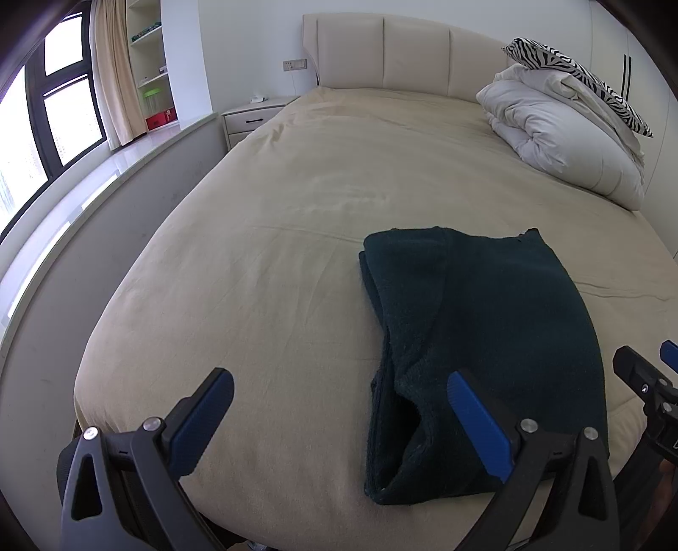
Question: Where in the image can you see a beige bed?
Answer: (296, 254)

Question: The point at (533, 311): more than 11cm from the lens or not?
Answer: yep

Question: the depth at the point at (390, 212) in centimetres?
Answer: 32.4

Question: Looking at this photo, would you say the point at (511, 358) is nearer to the camera than the nightstand?
Answer: yep

